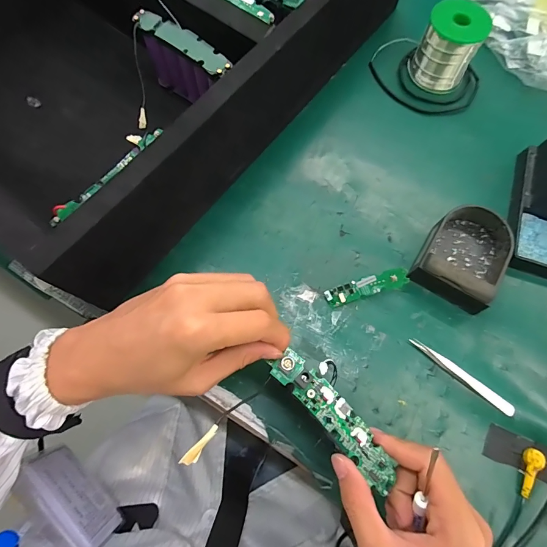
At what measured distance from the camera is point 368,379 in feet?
1.06

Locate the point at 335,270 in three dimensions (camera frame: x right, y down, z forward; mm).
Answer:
(66, -4, 361)

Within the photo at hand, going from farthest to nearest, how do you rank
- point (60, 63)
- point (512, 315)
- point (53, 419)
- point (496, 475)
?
point (60, 63) → point (512, 315) → point (496, 475) → point (53, 419)

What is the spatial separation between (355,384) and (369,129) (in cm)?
29.7

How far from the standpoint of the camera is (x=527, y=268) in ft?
1.17

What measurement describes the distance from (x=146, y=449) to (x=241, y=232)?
28.3 centimetres

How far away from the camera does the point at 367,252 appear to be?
1.206 feet

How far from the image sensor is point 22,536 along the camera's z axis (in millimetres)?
255

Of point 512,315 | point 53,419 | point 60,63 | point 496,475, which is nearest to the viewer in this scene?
point 53,419

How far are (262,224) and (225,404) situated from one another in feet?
0.61

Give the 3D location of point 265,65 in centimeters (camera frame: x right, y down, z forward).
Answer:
(-0.6, -18.4, 30.3)

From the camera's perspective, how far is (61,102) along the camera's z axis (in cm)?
41.3

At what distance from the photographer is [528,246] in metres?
0.35

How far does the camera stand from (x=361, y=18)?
41.3 cm

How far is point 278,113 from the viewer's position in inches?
15.04

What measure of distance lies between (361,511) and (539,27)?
23.69 inches

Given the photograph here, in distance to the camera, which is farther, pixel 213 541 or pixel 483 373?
pixel 213 541

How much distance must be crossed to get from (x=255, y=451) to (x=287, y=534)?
4.14 inches

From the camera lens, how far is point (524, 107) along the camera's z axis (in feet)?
1.43

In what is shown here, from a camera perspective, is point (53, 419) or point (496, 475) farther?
point (496, 475)

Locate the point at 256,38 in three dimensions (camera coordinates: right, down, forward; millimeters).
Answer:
(-15, -214, 313)

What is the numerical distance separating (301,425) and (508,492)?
18.8cm

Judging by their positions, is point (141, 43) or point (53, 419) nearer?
point (53, 419)
